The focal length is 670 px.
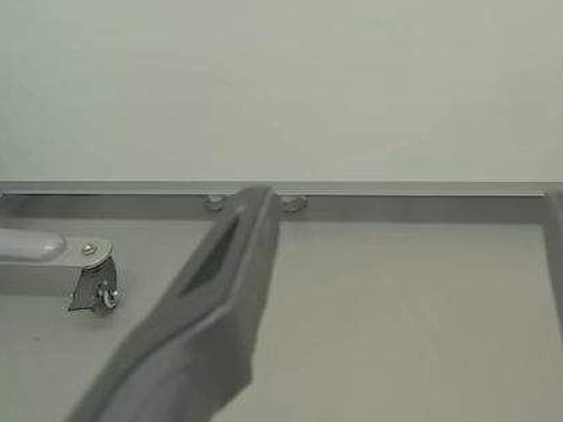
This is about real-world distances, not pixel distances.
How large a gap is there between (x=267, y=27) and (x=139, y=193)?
0.935 ft

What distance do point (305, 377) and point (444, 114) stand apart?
0.286 meters

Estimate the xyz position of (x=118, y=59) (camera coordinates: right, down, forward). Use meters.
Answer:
(-0.166, -0.158, 0.705)

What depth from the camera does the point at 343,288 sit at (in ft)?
2.300

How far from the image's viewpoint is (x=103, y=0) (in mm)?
665

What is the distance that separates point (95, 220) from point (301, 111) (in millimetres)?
328

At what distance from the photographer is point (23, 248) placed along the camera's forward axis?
0.749 m

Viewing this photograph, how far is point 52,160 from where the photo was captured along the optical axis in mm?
818

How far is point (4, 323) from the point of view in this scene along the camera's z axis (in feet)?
2.544

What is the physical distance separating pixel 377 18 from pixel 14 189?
0.512 meters

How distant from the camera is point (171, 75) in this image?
0.702 meters

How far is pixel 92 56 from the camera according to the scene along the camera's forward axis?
71.1 centimetres

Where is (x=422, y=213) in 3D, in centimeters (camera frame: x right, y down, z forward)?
(16.6, 0.4, 76.3)

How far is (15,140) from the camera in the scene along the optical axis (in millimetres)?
812

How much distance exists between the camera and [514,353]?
0.589 meters

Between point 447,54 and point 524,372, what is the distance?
29.9 cm

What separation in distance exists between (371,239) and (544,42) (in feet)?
0.969

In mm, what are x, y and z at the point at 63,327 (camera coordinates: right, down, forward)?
(-226, 121, 752)
